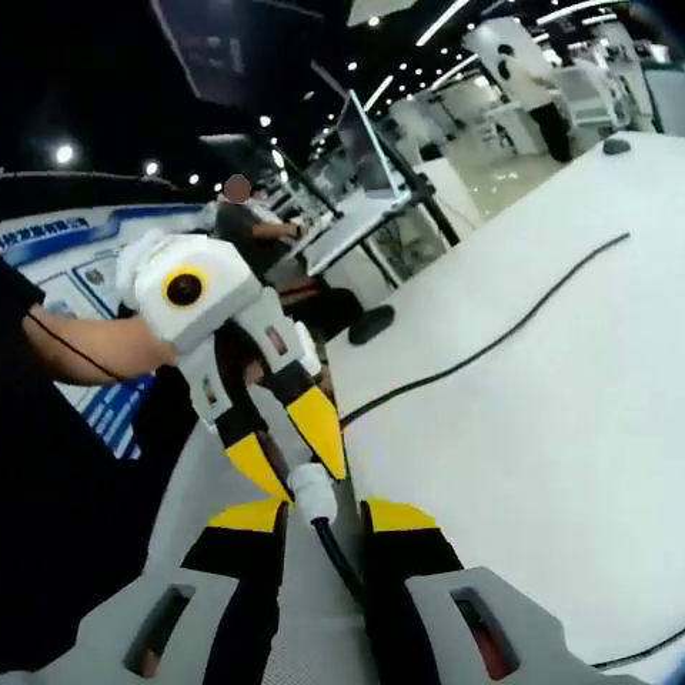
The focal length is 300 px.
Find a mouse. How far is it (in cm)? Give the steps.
Location: (376, 320)
Edge pixels: (348, 339), (393, 307)
Size in pixels = sqrt((393 - 348)**2 + (339 - 307)**2) = 55 px
True size ~ 10.0 cm
Distance = focal length * true size / size in pixels = 300 * 10.0 / 55 = 54.5 cm
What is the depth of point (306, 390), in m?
0.165
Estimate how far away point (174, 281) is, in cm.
14.4
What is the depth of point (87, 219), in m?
1.791
